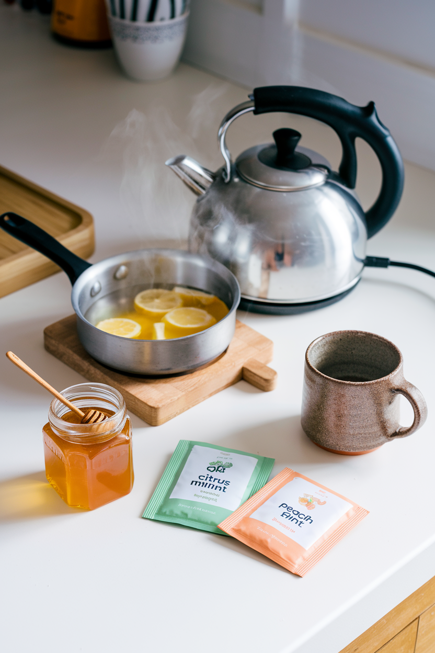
**Question:** I want to know how far the speckled glaze mug near [356, 392] is from the camera.
**Answer:** 0.796 meters

**Question:** Give me the range from the camera to the glass honey jar near [89, 447].
**Answer:** 0.776 meters

**Question:** Work out how far point [319, 527] is from the electric kettle near [292, 204].
**Answer:** 0.314 meters

**Question:** What's the camera's distance to the orange tea bag packet near [293, 521]?
**Answer:** 0.778 meters

**Question:** From where the camera is, is the electric kettle near [292, 204] the more distant one compared to the green tea bag packet near [206, 484]?
**Answer:** yes

**Question:** What distance separates point [253, 384] from the camera?
**Answer:** 0.923 meters

